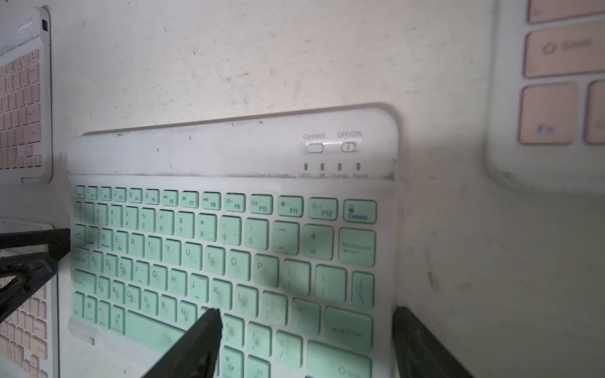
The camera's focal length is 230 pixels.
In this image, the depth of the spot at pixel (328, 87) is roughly 10.9 centimeters.
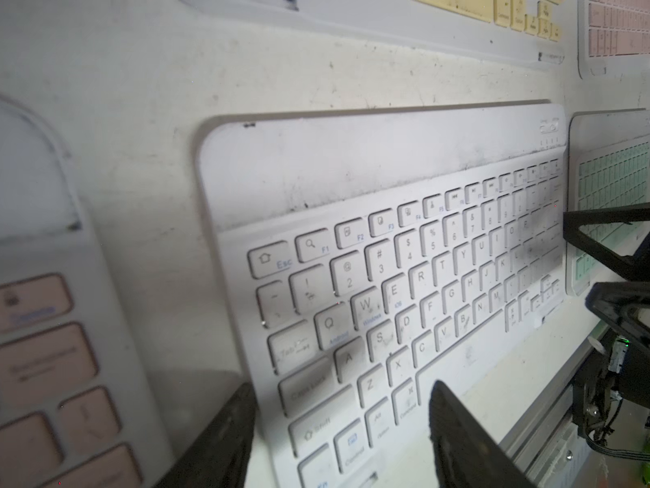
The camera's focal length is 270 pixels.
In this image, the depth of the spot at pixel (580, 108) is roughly 21.4 centimeters.
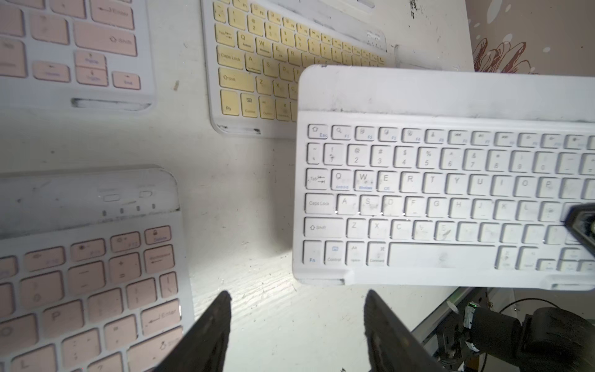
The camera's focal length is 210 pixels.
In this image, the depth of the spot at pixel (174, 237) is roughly 13.7 centimeters.
